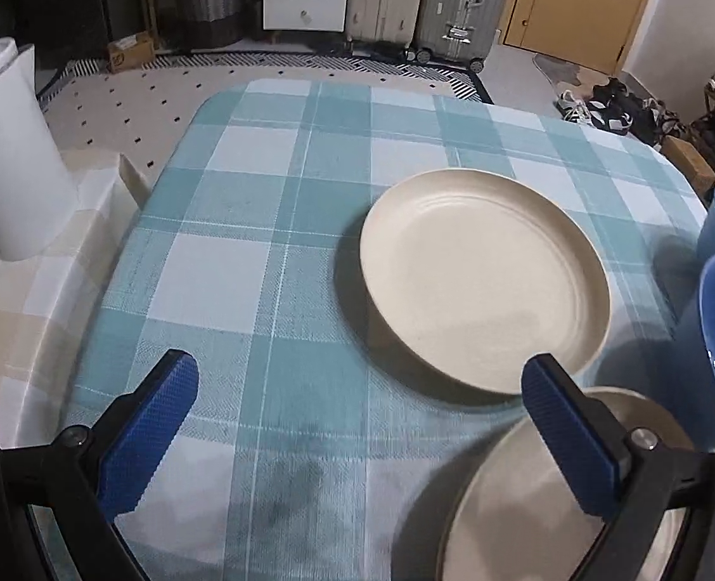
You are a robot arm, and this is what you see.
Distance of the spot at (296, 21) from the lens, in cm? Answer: About 152 cm.
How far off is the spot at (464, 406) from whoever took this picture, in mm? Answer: About 255 mm.
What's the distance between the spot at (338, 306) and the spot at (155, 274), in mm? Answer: About 151 mm.
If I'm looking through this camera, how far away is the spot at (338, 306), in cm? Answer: About 29 cm.
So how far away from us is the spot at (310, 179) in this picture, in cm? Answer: About 36 cm.
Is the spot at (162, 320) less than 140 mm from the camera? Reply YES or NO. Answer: NO.
